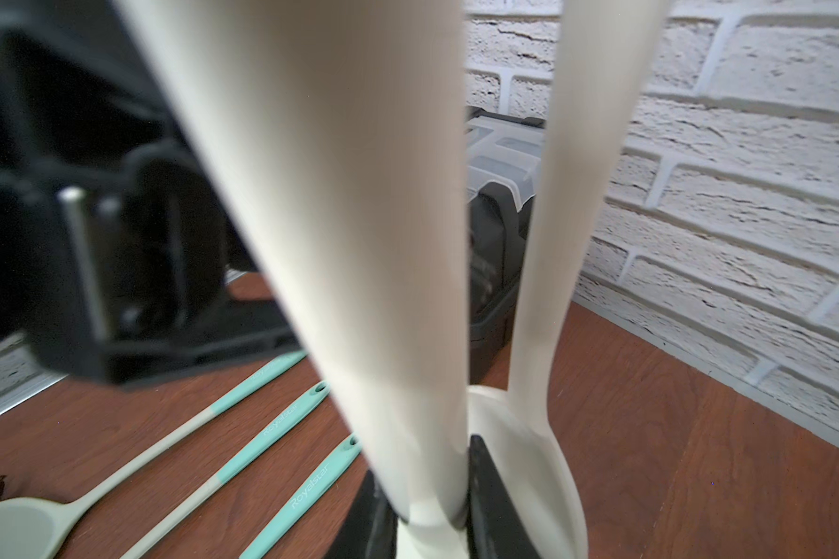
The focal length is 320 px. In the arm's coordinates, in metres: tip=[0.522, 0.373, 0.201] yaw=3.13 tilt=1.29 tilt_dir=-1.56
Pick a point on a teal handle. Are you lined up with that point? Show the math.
Teal handle: pixel (336, 462)
Spot straight below the gripper: (437, 457)
Error right in the image ≈ -0.099 m
Error up in the image ≈ 0.062 m
Image right, in the arm's axes = (cos(yaw), sin(yaw)) = (cos(3.13), sin(3.13)) = (-1.000, 0.012)
Image up, in the arm's axes = (-sin(yaw), cos(yaw)) = (-0.012, -1.000)
Move = error right × image right + error up × image up = -0.099 × (-1.000, 0.012) + 0.062 × (-0.012, -1.000) = (0.098, -0.063) m
Target = tip + move = (0.522, 0.373) + (0.098, -0.063) = (0.620, 0.310) m
Length of the move = √(0.098² + (-0.063)²) = 0.117 m
Lined up (within 0.02 m)? 0.117 ≥ 0.02, so no
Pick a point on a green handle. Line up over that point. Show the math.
Green handle: pixel (229, 398)
Spot straight below the gripper: (437, 457)
Error right in the image ≈ -0.224 m
Error up in the image ≈ 0.121 m
Image right, in the arm's axes = (cos(yaw), sin(yaw)) = (cos(3.13), sin(3.13)) = (-1.000, 0.012)
Image up, in the arm's axes = (-sin(yaw), cos(yaw)) = (-0.012, -1.000)
Move = error right × image right + error up × image up = -0.224 × (-1.000, 0.012) + 0.121 × (-0.012, -1.000) = (0.223, -0.124) m
Target = tip + move = (0.522, 0.373) + (0.223, -0.124) = (0.745, 0.249) m
Length of the move = √(0.223² + (-0.124)²) = 0.255 m
Lined up already (within 0.02 m)? 0.255 ≥ 0.02, so no
